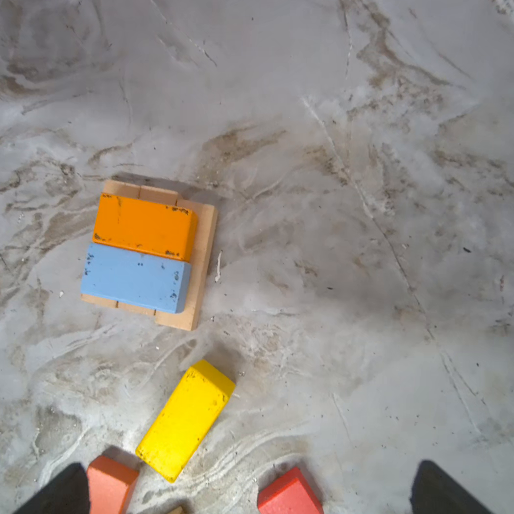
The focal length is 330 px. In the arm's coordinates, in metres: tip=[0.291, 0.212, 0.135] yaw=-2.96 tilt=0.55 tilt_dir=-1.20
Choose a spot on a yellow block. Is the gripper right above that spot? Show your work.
Yellow block: at (201, 395)
Spot straight below the gripper: (269, 391)
Gap right in the picture ≈ -0.037 m
Gap up in the picture ≈ 0.003 m
Picture right, in the arm's axes = (cos(yaw), sin(yaw)) = (cos(-2.96), sin(-2.96)) = (-0.984, -0.181)
Picture up, in the arm's axes = (-sin(yaw), cos(yaw)) = (0.181, -0.984)
Move = gap right · picture right + gap up · picture up = -0.037 · (-0.984, -0.181) + 0.003 · (0.181, -0.984) = (0.037, 0.004) m
New position = tip + move = (0.291, 0.212) + (0.037, 0.004) = (0.328, 0.216) m
Distance to move = √(0.037² + 0.004²) = 0.037 m
Lined up (within 0.02 m)? 0.037 ≥ 0.02, so no
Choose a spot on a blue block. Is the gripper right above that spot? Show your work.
Blue block: at (146, 280)
Spot straight below the gripper: (269, 391)
Gap right in the picture ≈ -0.070 m
Gap up in the picture ≈ 0.065 m
Picture right, in the arm's axes = (cos(yaw), sin(yaw)) = (cos(-2.96), sin(-2.96)) = (-0.984, -0.181)
Picture up, in the arm's axes = (-sin(yaw), cos(yaw)) = (0.181, -0.984)
Move = gap right · picture right + gap up · picture up = -0.070 · (-0.984, -0.181) + 0.065 · (0.181, -0.984) = (0.081, -0.051) m
New position = tip + move = (0.291, 0.212) + (0.081, -0.051) = (0.372, 0.161) m
Distance to move = √(0.081² + (-0.051)²) = 0.096 m
Lined up (within 0.02 m)? 0.096 ≥ 0.02, so no
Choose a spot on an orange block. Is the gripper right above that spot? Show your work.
Orange block: at (139, 225)
Spot straight below the gripper: (269, 391)
Gap right in the picture ≈ -0.075 m
Gap up in the picture ≈ 0.095 m
Picture right, in the arm's axes = (cos(yaw), sin(yaw)) = (cos(-2.96), sin(-2.96)) = (-0.984, -0.181)
Picture up, in the arm's axes = (-sin(yaw), cos(yaw)) = (0.181, -0.984)
Move = gap right · picture right + gap up · picture up = -0.075 · (-0.984, -0.181) + 0.095 · (0.181, -0.984) = (0.091, -0.080) m
New position = tip + move = (0.291, 0.212) + (0.091, -0.080) = (0.382, 0.132) m
Distance to move = √(0.091² + (-0.080)²) = 0.121 m
Lined up (within 0.02 m)? 0.121 ≥ 0.02, so no
